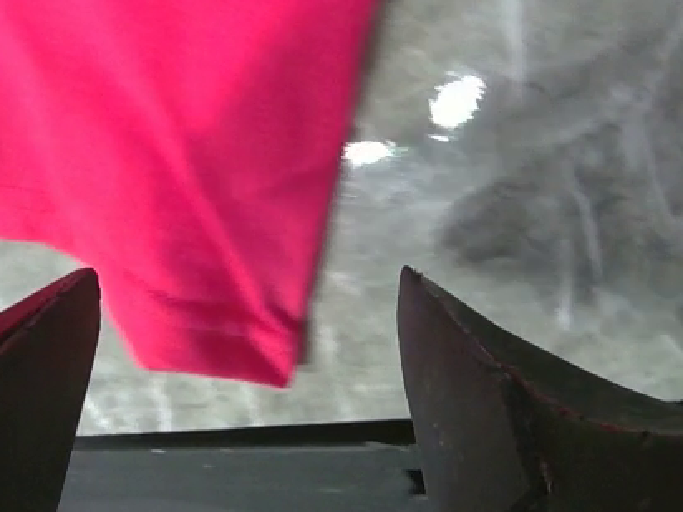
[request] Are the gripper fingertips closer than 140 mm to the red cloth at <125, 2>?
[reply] yes
